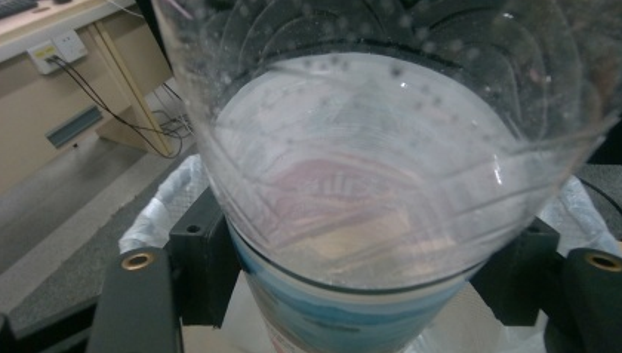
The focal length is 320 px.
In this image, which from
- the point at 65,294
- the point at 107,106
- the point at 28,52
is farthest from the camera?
the point at 107,106

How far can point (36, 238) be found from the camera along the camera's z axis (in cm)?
136.6

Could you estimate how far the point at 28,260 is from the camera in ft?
4.216

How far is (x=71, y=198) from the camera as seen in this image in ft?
4.976

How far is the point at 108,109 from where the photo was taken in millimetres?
1324

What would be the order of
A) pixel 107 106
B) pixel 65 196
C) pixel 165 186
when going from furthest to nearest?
pixel 65 196 > pixel 107 106 > pixel 165 186

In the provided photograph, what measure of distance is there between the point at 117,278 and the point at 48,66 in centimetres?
139.8

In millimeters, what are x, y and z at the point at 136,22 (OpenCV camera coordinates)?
(-723, -638, 1328)

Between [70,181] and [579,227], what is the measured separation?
1970mm

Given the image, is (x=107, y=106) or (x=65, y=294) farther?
(x=107, y=106)

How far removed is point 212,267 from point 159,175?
5.301 feet

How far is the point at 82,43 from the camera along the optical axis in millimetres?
1157

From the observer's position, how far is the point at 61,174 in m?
1.655

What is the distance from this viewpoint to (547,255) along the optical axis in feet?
0.235

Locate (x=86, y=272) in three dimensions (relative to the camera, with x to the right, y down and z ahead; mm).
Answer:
(-841, 359, 1197)

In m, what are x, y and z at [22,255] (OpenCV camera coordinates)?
(-1.177, 0.324, 1.305)

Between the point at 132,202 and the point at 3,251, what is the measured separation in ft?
1.741

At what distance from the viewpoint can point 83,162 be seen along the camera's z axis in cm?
169.7

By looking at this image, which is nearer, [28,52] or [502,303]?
[502,303]

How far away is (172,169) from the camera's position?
1.552 metres

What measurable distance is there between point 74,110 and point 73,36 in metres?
0.266

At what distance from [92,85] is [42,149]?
0.297m
